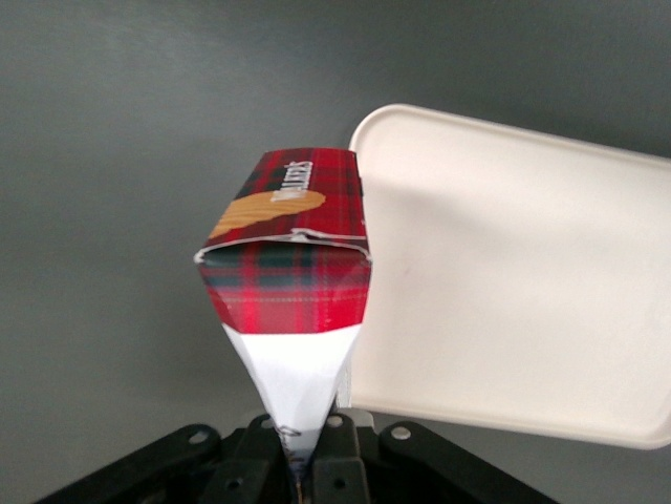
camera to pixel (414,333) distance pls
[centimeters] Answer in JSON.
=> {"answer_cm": 36.1}
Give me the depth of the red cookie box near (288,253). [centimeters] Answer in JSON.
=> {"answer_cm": 8.8}
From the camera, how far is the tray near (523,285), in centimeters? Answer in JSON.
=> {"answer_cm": 34.9}
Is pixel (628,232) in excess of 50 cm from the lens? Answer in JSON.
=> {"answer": false}
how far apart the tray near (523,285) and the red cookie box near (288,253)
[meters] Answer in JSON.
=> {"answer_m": 0.313}
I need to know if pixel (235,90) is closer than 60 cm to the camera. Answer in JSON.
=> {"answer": true}
